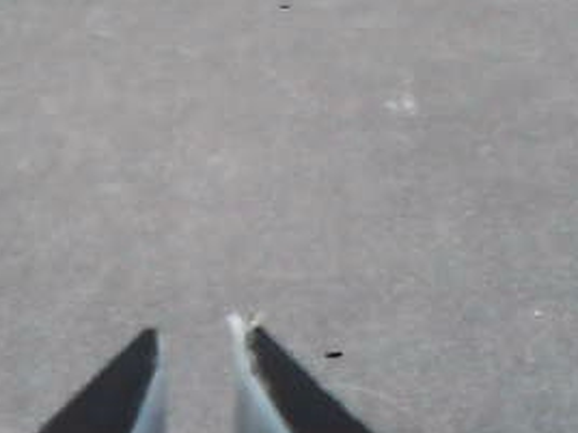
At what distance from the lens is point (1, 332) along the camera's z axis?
29.5 centimetres

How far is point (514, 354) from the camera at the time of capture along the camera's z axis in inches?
11.72

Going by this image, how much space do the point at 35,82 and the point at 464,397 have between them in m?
0.235

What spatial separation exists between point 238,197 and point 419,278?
0.074m

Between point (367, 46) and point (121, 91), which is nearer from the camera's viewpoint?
point (121, 91)

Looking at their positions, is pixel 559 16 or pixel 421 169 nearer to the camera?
pixel 421 169

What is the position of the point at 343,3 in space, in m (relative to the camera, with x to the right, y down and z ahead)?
(0.028, -0.108, 0.490)

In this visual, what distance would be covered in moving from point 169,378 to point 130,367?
17.5cm

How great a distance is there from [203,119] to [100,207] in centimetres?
7.1

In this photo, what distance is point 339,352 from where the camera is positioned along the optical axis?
29.5 cm

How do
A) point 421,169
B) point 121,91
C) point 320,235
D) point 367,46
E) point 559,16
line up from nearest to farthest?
point 320,235, point 421,169, point 121,91, point 367,46, point 559,16

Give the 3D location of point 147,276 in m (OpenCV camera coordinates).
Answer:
(-0.046, 0.020, 0.318)

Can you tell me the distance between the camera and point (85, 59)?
43.6 centimetres

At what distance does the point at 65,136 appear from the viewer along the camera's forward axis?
38.3cm

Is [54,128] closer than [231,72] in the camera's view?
Yes

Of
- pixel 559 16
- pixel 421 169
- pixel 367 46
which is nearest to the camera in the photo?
pixel 421 169

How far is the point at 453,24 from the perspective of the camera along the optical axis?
47.1 cm

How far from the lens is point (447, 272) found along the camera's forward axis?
326 millimetres

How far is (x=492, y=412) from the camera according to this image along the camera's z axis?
0.280m

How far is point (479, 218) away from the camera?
13.76 inches

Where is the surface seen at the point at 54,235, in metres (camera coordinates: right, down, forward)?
(-0.081, 0.007, 0.332)

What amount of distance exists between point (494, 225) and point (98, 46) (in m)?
0.206

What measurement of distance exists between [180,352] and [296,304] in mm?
42
